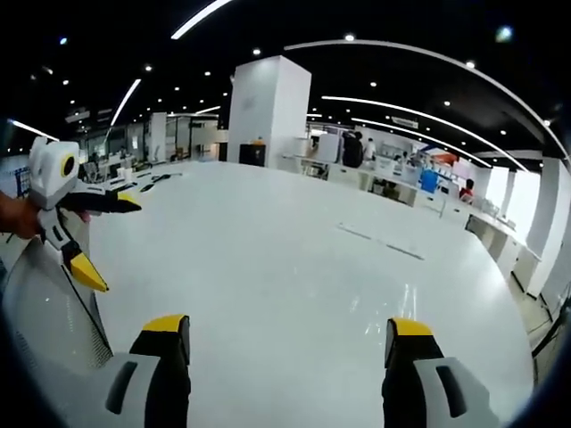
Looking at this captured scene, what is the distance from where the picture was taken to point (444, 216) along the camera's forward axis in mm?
1660

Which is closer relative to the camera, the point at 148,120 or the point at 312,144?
the point at 312,144

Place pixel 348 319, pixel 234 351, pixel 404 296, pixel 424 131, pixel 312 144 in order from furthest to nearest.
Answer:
pixel 424 131, pixel 312 144, pixel 404 296, pixel 348 319, pixel 234 351

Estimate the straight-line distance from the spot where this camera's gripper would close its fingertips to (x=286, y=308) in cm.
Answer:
15.1

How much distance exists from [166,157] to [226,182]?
5835 mm

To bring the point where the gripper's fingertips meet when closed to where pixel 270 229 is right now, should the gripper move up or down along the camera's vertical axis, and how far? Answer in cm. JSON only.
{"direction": "up", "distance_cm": 5.3}

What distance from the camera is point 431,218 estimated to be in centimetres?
80.1

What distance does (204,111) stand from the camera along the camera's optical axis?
4976mm

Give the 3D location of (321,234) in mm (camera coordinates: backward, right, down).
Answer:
(-499, 94, 14)

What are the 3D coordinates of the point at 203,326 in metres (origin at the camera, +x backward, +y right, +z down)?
(-0.210, -0.111, 0.132)

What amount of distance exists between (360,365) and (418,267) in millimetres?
330

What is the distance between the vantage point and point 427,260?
1.373 ft

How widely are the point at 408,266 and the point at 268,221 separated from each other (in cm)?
39.8

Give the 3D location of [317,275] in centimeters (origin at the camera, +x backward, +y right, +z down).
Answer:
(-34.3, 5.8, 8.7)

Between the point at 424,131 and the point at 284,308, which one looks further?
the point at 424,131

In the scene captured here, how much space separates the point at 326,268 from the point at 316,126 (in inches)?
228.70

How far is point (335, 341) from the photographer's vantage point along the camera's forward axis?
0.213 meters

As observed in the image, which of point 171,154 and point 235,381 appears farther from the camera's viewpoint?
point 171,154

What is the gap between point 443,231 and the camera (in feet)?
2.153

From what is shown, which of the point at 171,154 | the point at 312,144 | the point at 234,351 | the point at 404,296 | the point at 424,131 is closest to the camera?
the point at 234,351

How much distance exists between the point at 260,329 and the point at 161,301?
16.0cm

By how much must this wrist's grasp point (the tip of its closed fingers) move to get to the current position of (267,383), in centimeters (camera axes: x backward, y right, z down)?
(-2.6, -3.2, 11.5)

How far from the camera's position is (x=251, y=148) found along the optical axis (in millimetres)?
2244

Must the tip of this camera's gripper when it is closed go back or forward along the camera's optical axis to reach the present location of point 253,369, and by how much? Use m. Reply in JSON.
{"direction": "forward", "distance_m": 0.041}

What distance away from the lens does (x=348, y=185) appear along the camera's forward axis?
7.081ft

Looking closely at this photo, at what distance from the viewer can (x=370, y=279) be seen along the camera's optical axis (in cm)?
34.0

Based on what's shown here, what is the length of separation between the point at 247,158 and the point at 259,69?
1.391 m
